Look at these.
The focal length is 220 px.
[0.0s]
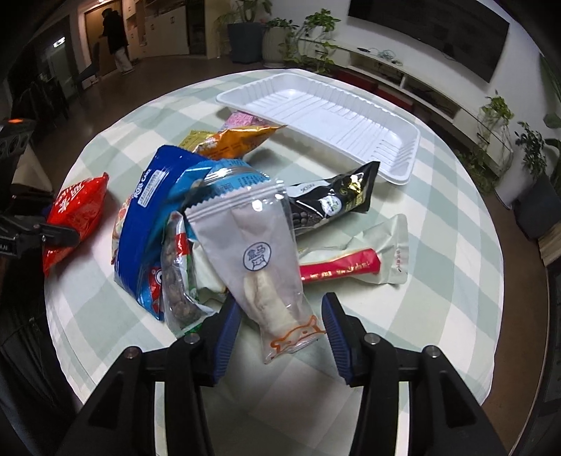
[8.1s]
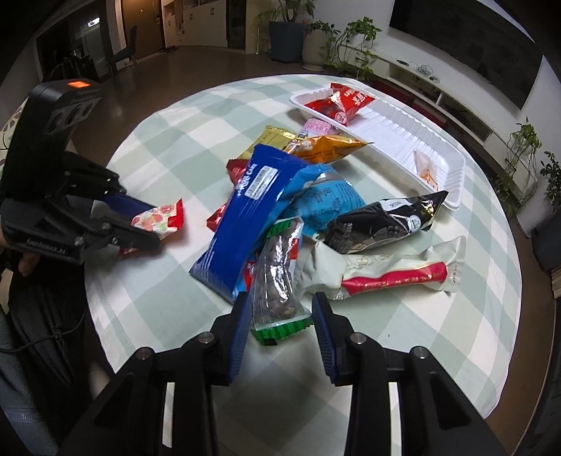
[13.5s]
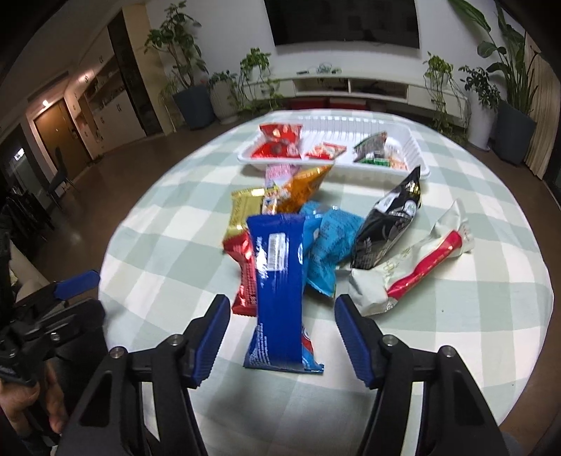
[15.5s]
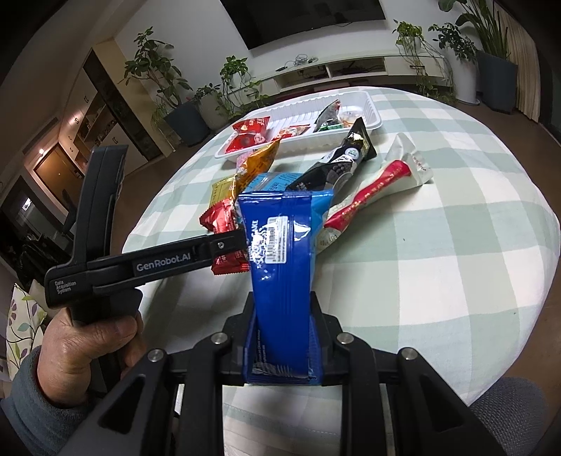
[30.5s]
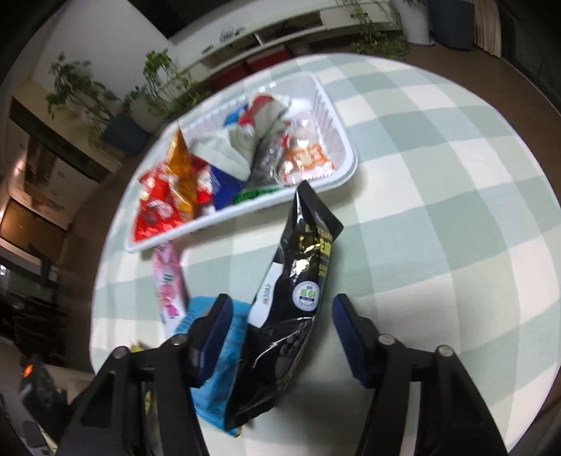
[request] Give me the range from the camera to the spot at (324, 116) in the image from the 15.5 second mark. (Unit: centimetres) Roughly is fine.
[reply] 29
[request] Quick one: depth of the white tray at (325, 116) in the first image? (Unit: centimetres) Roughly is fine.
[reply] 29
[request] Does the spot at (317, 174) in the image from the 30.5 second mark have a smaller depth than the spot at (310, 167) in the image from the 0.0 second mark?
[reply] yes
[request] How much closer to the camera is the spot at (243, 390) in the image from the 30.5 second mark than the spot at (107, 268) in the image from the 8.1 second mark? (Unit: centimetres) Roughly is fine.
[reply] 6
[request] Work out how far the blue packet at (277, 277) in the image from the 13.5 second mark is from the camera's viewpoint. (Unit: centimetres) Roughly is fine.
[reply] 13
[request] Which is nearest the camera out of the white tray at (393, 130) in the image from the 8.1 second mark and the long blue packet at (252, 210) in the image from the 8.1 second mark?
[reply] long blue packet
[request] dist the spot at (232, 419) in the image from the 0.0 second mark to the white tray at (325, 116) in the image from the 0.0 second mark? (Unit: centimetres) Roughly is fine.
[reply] 38
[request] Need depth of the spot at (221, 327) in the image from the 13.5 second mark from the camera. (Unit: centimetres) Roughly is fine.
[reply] 10
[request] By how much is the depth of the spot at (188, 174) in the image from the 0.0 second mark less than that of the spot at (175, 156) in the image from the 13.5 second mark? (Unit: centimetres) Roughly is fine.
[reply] 164
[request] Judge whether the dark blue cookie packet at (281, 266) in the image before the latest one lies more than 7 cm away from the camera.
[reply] yes
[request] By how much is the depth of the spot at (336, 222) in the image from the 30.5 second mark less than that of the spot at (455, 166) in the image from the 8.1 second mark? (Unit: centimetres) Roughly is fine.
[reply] 13
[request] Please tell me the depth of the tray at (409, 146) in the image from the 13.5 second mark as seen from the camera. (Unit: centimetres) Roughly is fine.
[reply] 29
